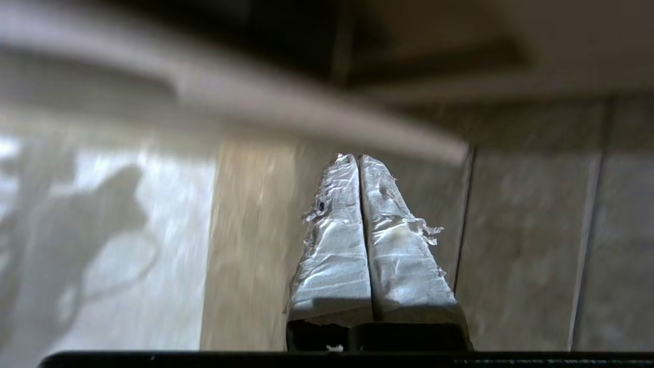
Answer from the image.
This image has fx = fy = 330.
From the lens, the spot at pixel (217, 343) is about 0.538 m away.
